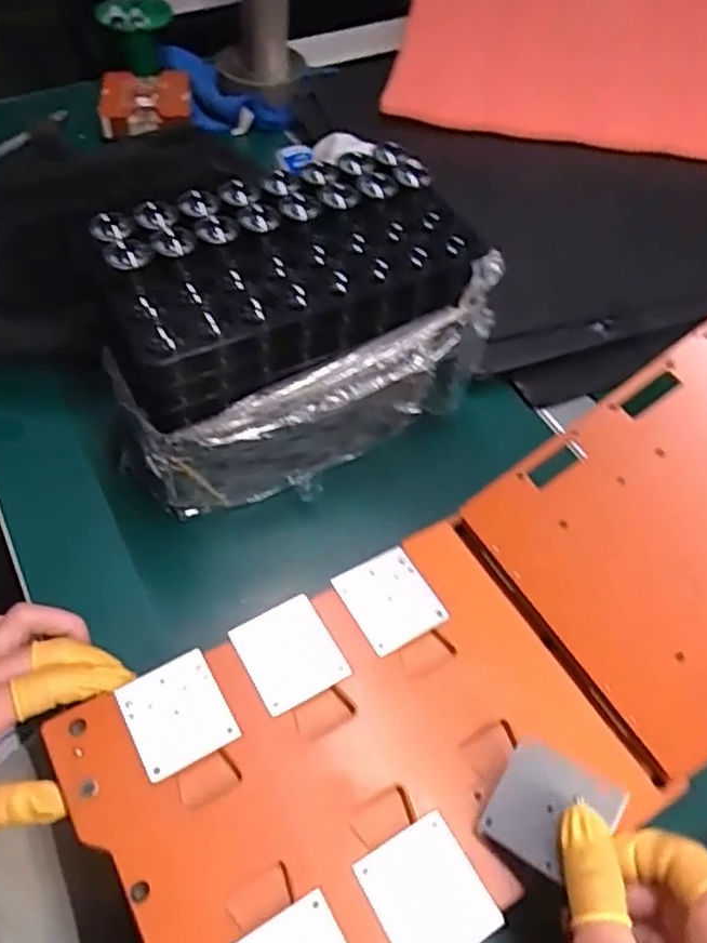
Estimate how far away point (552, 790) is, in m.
0.290
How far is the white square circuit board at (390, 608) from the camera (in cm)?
37.1
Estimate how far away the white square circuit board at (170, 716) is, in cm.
33.4
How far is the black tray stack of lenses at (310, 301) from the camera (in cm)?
38.0
